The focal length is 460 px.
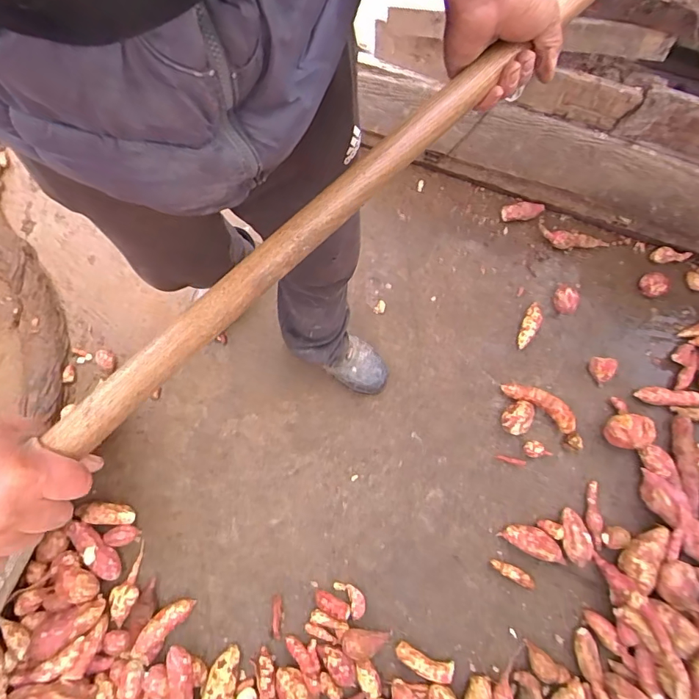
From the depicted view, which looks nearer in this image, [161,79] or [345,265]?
[161,79]

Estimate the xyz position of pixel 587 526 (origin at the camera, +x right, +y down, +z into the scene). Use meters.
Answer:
(0.580, 0.431, 1.131)

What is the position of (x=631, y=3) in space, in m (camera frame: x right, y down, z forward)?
(0.524, -0.644, 0.861)

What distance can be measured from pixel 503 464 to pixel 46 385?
1.197 meters

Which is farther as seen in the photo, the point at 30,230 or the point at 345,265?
the point at 30,230

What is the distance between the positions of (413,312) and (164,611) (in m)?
0.949

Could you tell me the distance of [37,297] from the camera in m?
1.231

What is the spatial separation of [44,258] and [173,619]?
3.335ft

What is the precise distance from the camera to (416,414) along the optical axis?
1.225 meters

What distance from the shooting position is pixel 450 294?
1284mm

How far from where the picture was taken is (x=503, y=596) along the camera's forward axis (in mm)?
1158

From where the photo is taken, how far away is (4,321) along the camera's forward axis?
1273 mm

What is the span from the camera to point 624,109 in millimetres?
1021

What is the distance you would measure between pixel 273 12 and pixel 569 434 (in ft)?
3.787

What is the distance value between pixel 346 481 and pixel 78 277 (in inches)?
36.71

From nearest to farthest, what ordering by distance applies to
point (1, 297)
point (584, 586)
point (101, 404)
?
point (101, 404)
point (584, 586)
point (1, 297)

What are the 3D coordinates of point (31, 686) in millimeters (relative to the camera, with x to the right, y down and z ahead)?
(-661, 700, 962)

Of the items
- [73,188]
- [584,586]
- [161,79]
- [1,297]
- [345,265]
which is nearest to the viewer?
[161,79]

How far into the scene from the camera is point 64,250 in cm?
131.6

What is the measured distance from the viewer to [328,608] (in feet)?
3.637

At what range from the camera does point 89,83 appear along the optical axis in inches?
10.95

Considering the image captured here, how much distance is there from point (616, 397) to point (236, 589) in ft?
3.561

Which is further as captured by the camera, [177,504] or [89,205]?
[177,504]
